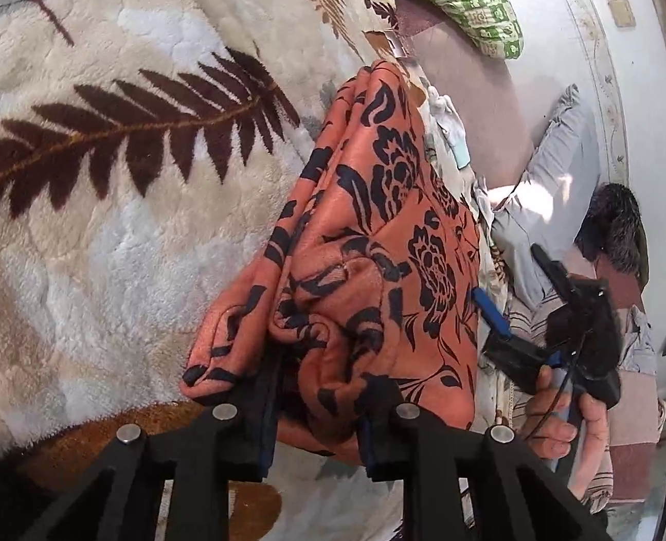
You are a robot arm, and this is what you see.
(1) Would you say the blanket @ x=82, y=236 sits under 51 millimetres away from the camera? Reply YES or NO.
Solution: NO
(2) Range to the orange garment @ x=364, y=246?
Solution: 128 millimetres
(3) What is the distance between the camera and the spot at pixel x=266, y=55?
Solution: 165 millimetres
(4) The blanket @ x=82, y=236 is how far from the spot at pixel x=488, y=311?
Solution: 311 millimetres
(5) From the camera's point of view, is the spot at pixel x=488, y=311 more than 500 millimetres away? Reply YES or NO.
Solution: NO
